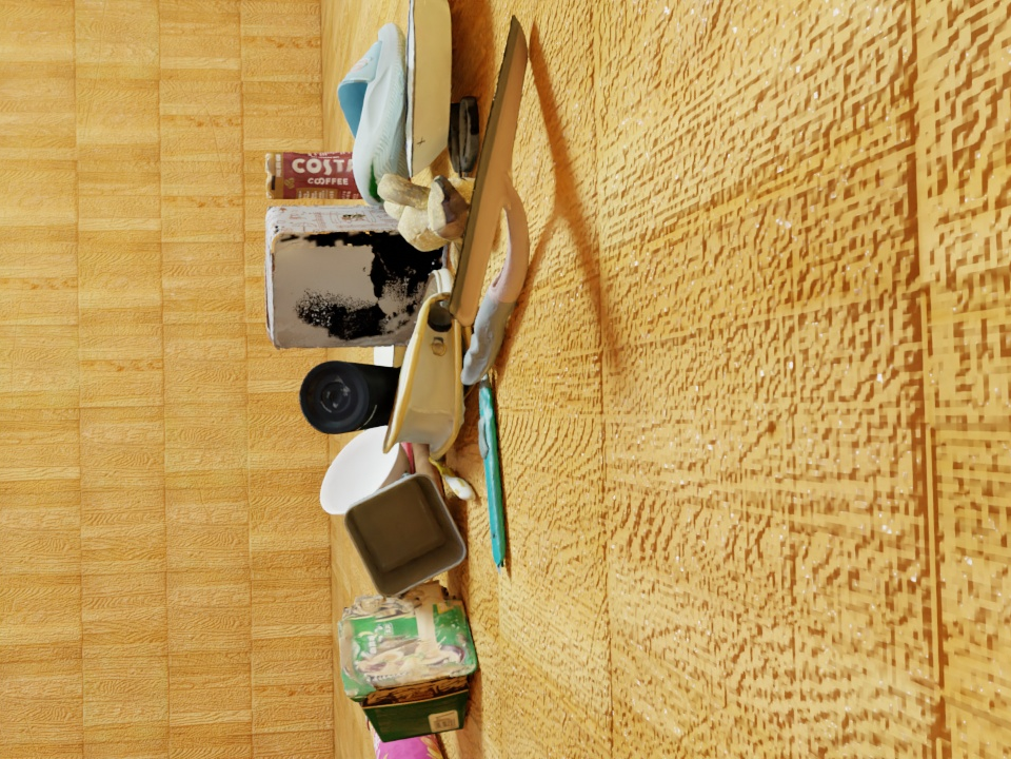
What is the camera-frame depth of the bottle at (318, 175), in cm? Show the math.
Edges: (265, 178), (354, 178)
Physical size parallel to the image plane ≈ 10.8 cm
Apparent size = 354 - 265 = 89 px
Focal length ≈ 970 px
Depth = focal length * physical size / apparent size = 970 * 10.8 / 89 = 117.7 cm
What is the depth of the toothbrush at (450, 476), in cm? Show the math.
Edges: (429, 461), (476, 496)
Physical size parallel to the image plane ≈ 5.5 cm
Apparent size = sqrt((476 - 429)^2 + (496 - 461)^2) = 59 px
Depth = focal length * physical size / apparent size = 970 * 5.5 / 59 = 90.4 cm
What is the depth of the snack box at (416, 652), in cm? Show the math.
Edges: (413, 587), (413, 737)
Physical size parallel to the image plane ≈ 13.8 cm
Apparent size = 737 - 587 = 150 px
Depth = focal length * physical size / apparent size = 970 * 13.8 / 150 = 89.2 cm
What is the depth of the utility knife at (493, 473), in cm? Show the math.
Edges: (483, 379), (500, 568)
Physical size parallel to the image plane ≈ 14.5 cm
Apparent size = sqrt((500 - 483)^2 + (568 - 379)^2) = 190 px
Depth = focal length * physical size / apparent size = 970 * 14.5 / 190 = 74.0 cm
